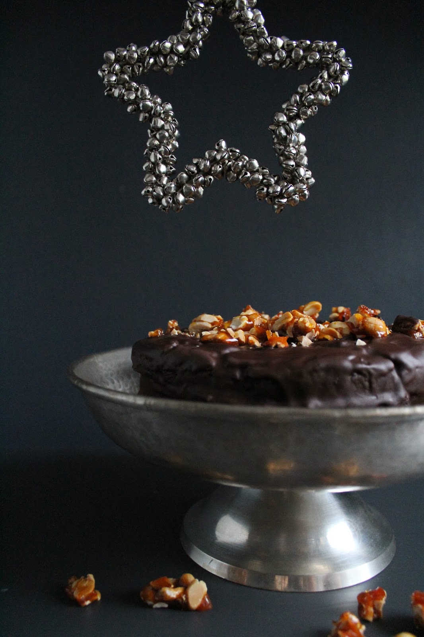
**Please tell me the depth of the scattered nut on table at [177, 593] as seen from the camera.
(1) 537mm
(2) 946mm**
(1)

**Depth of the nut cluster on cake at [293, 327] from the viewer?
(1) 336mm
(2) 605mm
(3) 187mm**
(2)

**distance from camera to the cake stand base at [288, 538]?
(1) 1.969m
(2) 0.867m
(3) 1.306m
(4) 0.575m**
(4)

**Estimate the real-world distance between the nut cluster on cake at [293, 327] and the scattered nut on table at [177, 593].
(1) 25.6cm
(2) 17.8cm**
(2)

